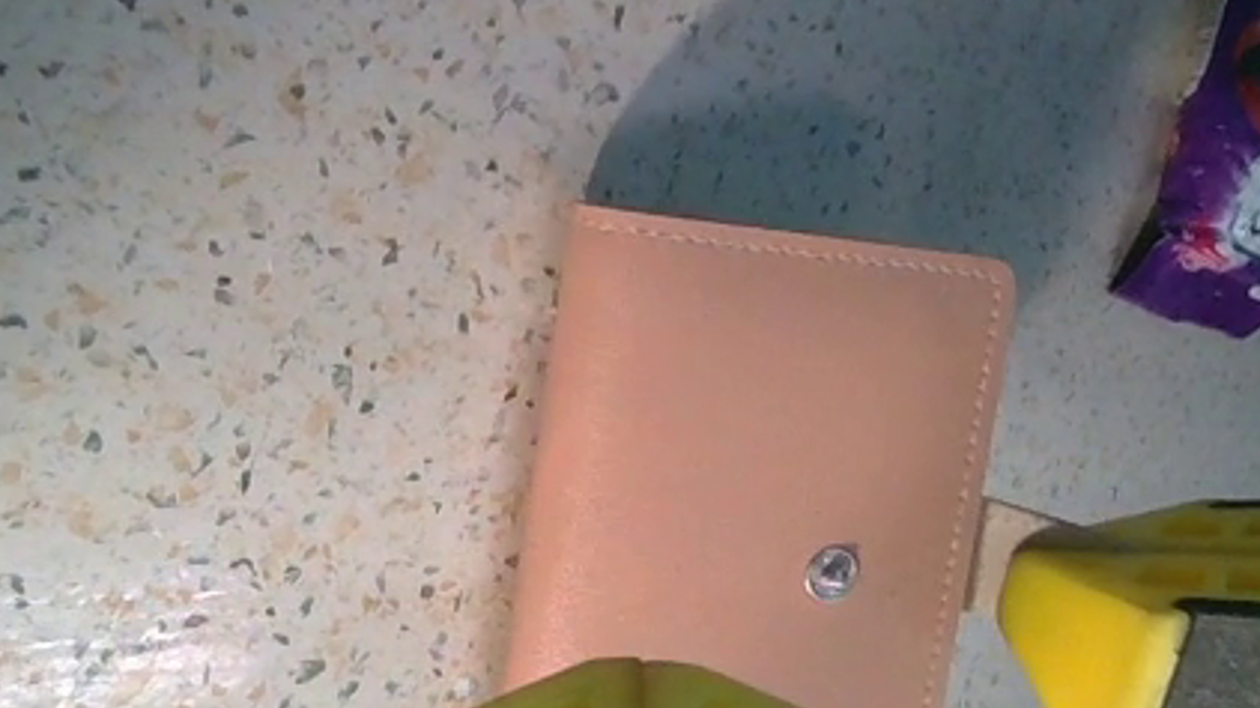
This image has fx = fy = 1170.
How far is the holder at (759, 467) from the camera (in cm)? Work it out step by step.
Physical span ≈ 7.4 cm
Edge pixels: (539, 444), (982, 512)
Span in pixels = √((982 − 539)² + (512 − 444)²) = 448 px
Distance from the camera = focal length × physical span / span in pixels = 1170 × 7.4 / 448 = 19.3 cm
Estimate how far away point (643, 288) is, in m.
0.169
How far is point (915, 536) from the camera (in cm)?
18.9
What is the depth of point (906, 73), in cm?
24.1
